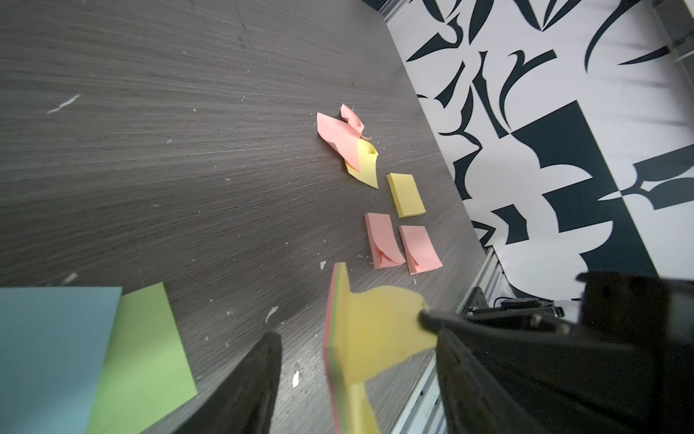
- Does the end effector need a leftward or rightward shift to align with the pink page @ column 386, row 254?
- Right
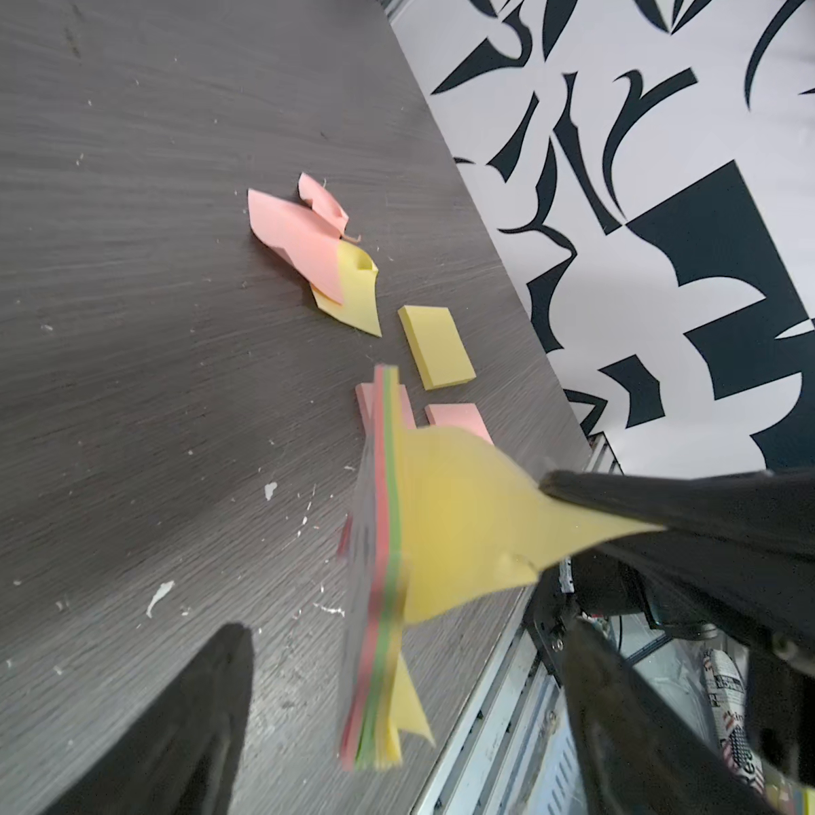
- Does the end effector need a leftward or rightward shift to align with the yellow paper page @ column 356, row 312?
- Left
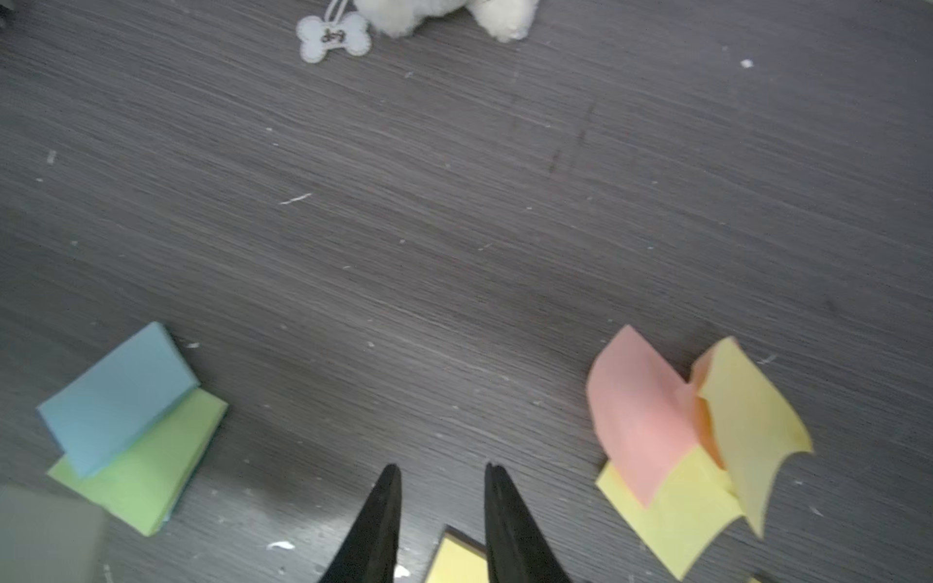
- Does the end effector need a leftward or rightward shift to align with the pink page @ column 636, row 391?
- Right
